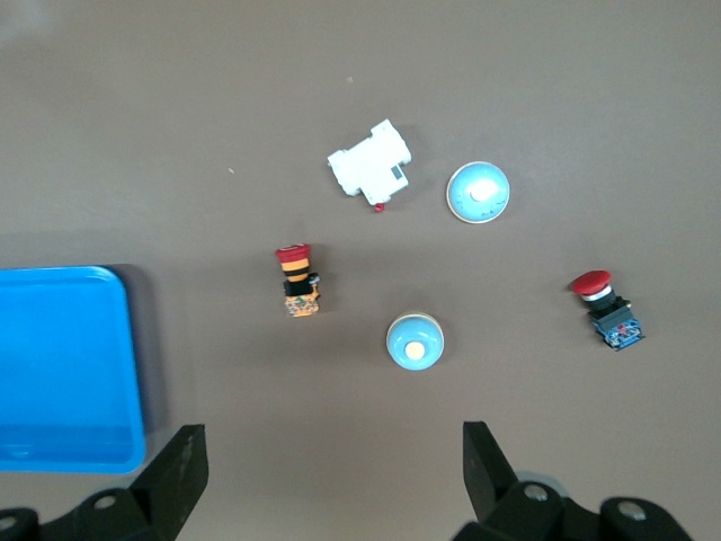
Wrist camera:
Can you tell if the spot at pixel 33,173 is more than 90 cm away from the camera? True or false?
Answer:
False.
Range to the spot at pixel 441,209? Tell me briefly.
Answer:
I'd estimate 47.3 cm.
Which one's further back, the spot at pixel 605,118 or the spot at pixel 256,353? Tell me briefly.
Answer:
The spot at pixel 256,353, I'd say.
What is the distance between the camera and the spot at pixel 528,166? Tell me briefly.
Answer:
Maybe 45.4 cm.
